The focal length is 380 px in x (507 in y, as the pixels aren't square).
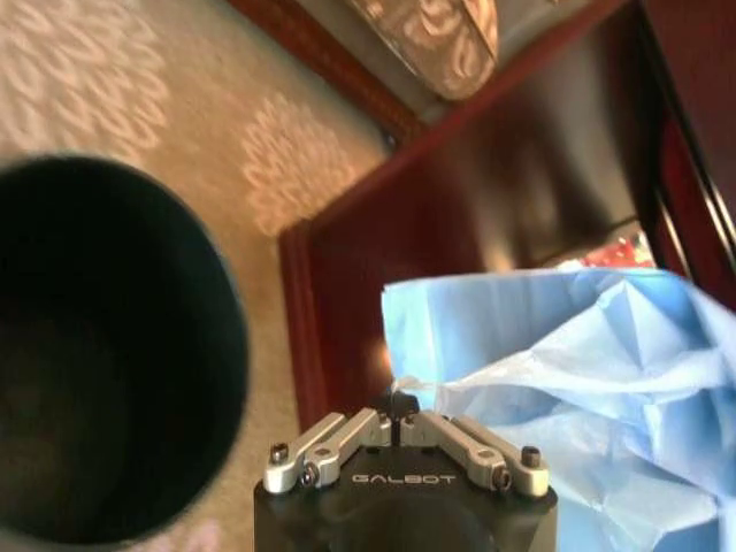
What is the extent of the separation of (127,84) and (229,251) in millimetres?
254

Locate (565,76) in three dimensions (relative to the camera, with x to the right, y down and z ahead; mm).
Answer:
(276, -220, 537)

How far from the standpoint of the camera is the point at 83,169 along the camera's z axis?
0.968 feet

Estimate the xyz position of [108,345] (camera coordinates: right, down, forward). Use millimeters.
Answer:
(-321, 60, 450)

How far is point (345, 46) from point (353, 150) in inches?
10.03

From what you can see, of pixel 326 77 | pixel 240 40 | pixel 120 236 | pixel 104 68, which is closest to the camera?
pixel 120 236

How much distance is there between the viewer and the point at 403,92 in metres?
1.100

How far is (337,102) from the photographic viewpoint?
1129 mm

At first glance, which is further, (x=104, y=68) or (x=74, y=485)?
(x=104, y=68)

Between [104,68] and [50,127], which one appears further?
[104,68]

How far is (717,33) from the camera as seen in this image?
0.436 m

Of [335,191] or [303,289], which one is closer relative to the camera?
[303,289]

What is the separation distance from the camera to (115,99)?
1.907 ft

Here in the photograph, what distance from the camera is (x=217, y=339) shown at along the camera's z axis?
387 millimetres

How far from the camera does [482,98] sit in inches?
22.40

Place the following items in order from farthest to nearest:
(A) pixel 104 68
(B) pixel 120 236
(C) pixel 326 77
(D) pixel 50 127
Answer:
(C) pixel 326 77 > (A) pixel 104 68 > (D) pixel 50 127 > (B) pixel 120 236

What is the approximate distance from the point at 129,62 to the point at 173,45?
0.104m

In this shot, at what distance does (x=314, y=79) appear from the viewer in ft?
3.465

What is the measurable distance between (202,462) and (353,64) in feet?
2.762

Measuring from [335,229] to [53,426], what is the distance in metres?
0.470

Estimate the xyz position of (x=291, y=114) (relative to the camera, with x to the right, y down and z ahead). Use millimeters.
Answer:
(-206, -311, 938)

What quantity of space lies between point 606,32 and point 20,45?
0.780m

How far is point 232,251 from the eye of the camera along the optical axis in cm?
68.9
